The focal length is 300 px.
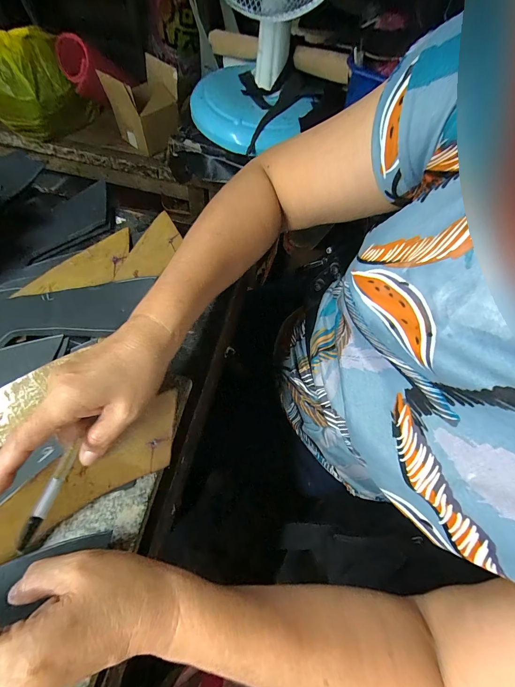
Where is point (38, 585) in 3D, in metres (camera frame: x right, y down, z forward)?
(-0.135, 0.149, 0.186)

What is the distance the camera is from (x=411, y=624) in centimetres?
22.5

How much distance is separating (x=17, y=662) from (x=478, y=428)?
0.298 metres

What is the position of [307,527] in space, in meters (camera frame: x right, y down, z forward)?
(0.065, 0.239, 0.391)

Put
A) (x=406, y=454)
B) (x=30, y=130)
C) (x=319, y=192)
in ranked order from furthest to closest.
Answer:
(x=30, y=130)
(x=319, y=192)
(x=406, y=454)

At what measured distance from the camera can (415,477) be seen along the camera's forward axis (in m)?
0.229

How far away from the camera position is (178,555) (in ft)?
2.144

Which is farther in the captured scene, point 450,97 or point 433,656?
point 433,656

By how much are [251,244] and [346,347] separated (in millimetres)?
146

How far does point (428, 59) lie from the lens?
19.2cm

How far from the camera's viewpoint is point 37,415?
0.650ft

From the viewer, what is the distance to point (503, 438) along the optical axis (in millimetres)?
190

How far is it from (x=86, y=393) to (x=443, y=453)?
0.257m

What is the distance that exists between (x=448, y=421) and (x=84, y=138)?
116.2cm

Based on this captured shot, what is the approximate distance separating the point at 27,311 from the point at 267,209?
0.276m

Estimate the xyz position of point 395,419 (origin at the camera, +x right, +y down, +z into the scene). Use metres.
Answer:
(0.118, 0.065, 0.258)

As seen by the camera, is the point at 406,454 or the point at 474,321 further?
the point at 406,454

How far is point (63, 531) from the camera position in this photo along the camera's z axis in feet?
0.792

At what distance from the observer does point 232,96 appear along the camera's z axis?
0.632 meters

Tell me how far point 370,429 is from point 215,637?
18.7cm

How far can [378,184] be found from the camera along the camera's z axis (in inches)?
9.73

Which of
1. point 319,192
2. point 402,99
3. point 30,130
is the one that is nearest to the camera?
point 402,99

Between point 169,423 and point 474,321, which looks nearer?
point 474,321
